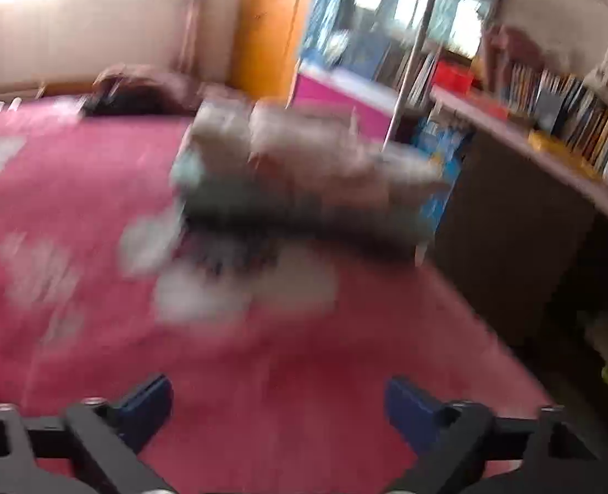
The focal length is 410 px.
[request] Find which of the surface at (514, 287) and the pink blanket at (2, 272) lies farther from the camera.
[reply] surface at (514, 287)
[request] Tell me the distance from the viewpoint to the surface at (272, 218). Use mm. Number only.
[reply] 453
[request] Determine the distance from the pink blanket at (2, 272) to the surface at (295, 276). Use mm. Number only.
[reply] 284
